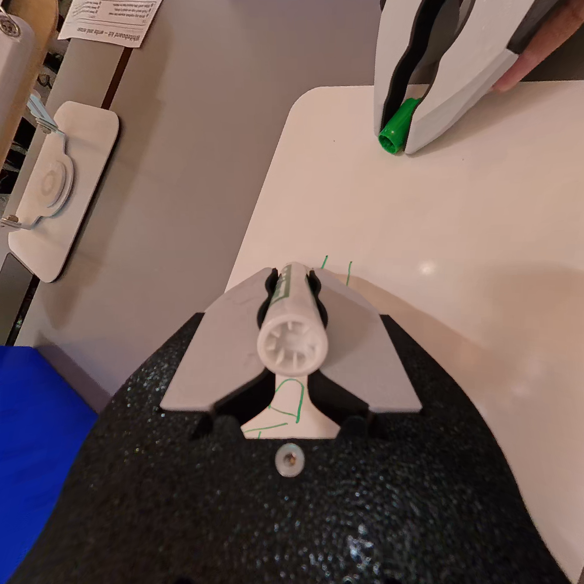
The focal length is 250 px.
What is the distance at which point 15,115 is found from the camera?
0.661ft

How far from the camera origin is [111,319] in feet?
0.838

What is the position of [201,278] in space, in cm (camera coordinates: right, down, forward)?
(-7.9, -1.2, 21.4)

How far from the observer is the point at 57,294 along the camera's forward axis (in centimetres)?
30.1

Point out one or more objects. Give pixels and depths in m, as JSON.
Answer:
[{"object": "cap", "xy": [395, 129], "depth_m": 0.145}, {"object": "printed sheet", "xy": [110, 22], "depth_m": 0.331}, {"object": "white whiteboard", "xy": [411, 221], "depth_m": 0.152}, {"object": "metal clip", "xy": [53, 196], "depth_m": 0.310}]

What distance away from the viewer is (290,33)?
0.209 m

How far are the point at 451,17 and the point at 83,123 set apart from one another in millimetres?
411

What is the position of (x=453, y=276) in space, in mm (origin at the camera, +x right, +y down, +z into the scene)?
(92, -9, 139)

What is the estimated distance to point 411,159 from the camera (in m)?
0.156

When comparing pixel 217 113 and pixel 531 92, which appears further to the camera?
pixel 217 113

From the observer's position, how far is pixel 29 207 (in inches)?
13.48

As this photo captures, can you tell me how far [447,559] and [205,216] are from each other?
0.237 m

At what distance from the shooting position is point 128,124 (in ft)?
0.941

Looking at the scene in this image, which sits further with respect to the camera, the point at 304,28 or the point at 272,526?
the point at 304,28

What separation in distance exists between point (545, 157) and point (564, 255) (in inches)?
2.11

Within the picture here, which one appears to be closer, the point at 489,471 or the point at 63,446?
the point at 489,471

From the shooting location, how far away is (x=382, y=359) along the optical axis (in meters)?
0.075

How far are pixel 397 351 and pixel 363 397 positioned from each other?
2.2cm
